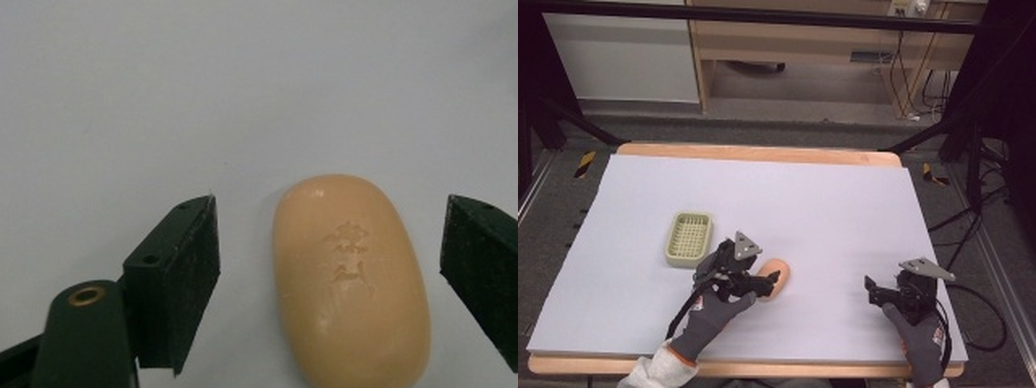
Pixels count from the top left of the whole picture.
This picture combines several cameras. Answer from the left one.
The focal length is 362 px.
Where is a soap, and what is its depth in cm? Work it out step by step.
Position in the image: (351, 287)
Edge pixels: (277, 301), (421, 272)
Size in pixels = √((421 - 277)² + (301 - 272)²) = 147 px
Actual size ≈ 5.6 cm
Distance = focal length · actual size / size in pixels = 362 · 5.6 / 147 = 13.8 cm
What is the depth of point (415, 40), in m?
0.251
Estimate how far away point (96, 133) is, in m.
0.195
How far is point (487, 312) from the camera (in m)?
0.080
